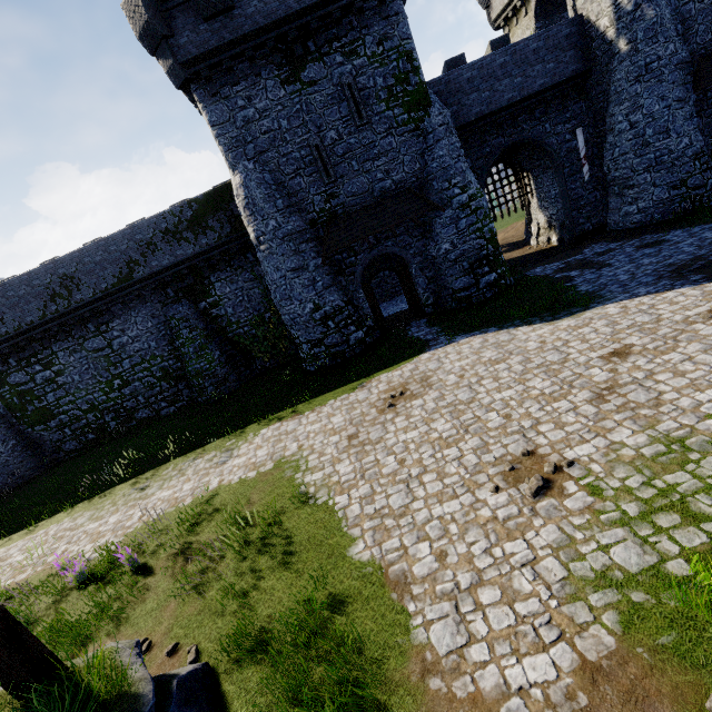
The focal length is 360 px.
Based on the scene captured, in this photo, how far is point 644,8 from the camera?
1625 cm

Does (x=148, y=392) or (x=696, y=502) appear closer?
(x=696, y=502)

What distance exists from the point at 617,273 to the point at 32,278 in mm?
28298

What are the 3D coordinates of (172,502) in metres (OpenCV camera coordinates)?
(-5.86, 4.69, 11.41)

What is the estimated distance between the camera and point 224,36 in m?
14.4

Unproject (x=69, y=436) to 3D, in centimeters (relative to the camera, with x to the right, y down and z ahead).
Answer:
(-1788, 503, 2222)

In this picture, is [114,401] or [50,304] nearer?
[50,304]

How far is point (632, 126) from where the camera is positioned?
18.0m

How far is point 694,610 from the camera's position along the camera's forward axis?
414cm

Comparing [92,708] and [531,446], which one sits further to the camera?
[531,446]

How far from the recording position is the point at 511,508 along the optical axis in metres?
6.30

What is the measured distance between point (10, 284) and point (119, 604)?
19378mm

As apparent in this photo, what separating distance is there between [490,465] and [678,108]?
829 inches

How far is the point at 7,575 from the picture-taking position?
453 inches

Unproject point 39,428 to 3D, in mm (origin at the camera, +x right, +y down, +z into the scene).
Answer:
(-19420, 4471, 21844)

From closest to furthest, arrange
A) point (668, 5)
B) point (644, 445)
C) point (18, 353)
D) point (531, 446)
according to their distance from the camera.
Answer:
point (644, 445), point (531, 446), point (668, 5), point (18, 353)

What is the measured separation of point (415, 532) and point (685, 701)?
3790 mm

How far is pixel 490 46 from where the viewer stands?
22.2 meters

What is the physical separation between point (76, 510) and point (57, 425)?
35.6ft

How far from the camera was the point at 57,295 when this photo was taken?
19328 millimetres

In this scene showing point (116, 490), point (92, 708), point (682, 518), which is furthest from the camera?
point (116, 490)

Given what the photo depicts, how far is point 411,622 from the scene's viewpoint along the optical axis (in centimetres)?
526

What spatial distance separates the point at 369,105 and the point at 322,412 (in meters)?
14.0
